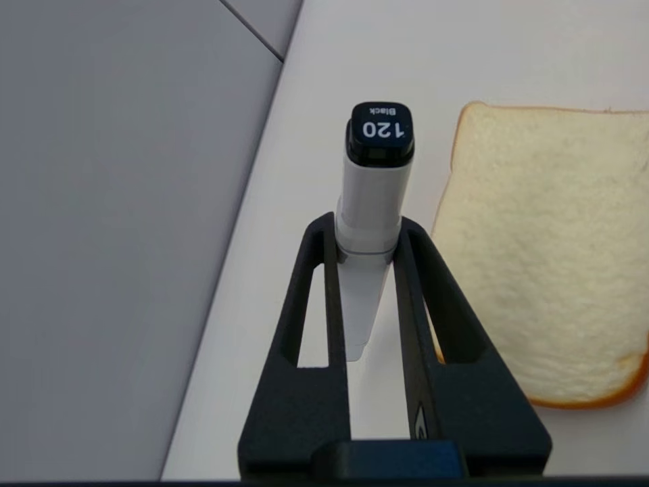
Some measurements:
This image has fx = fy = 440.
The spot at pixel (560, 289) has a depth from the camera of 18.9 centimeters.
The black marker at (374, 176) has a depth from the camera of 9.8 centimeters.
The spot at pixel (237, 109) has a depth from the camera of 33.2 centimeters.
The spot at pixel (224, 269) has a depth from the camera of 34.0 centimeters.
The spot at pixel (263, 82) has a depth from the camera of 34.9 centimeters.
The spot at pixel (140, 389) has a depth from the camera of 29.4 centimeters.
